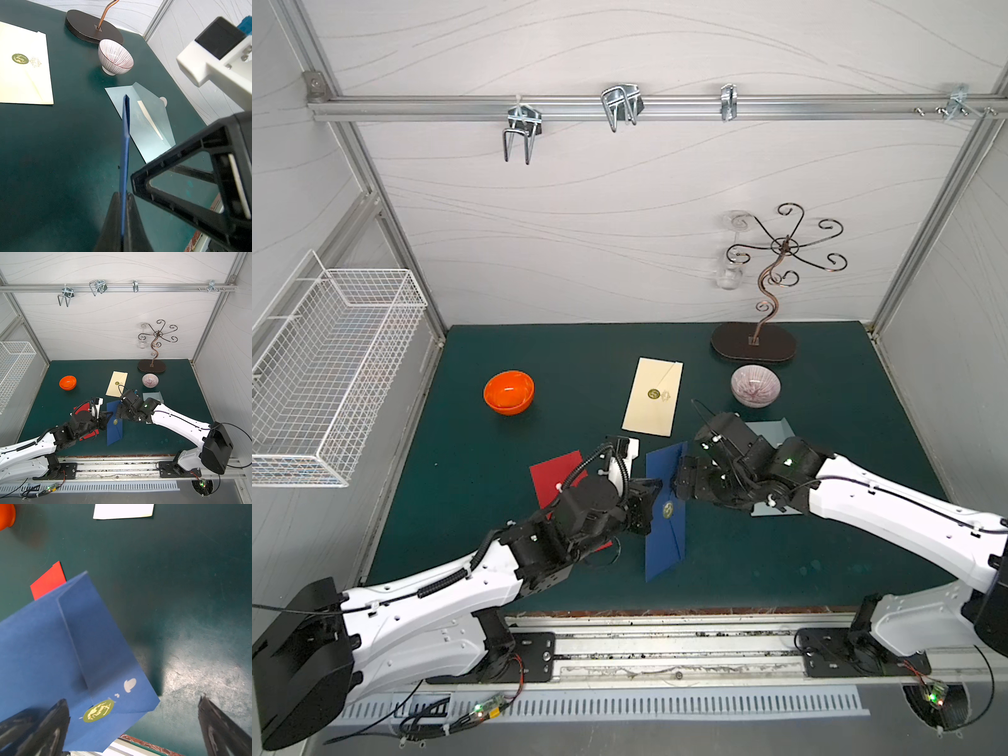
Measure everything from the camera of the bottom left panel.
Query: Horizontal alignment with the gold seal sticker at <98, 711> requires moving which way, left or right?
Result: Left.
